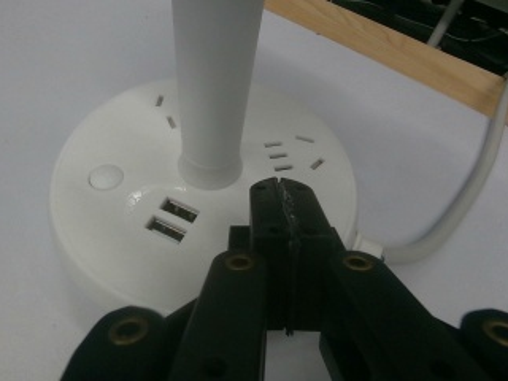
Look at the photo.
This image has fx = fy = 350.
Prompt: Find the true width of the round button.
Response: It's about 11 mm across.

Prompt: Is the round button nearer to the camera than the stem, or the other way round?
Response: Looks like the stem.

